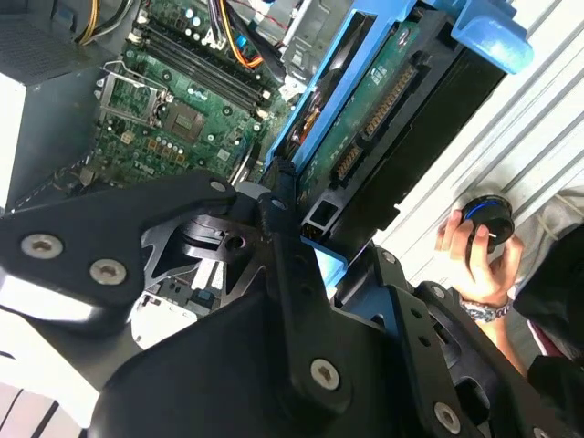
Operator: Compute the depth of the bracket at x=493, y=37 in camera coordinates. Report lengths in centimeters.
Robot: 8.5 cm
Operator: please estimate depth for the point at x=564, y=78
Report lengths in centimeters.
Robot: 39.2 cm
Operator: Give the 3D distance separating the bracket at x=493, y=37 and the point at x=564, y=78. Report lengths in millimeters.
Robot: 412 mm
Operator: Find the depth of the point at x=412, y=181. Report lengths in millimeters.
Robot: 109 mm
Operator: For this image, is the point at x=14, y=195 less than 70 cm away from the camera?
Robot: yes
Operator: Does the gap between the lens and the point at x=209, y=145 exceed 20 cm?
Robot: yes
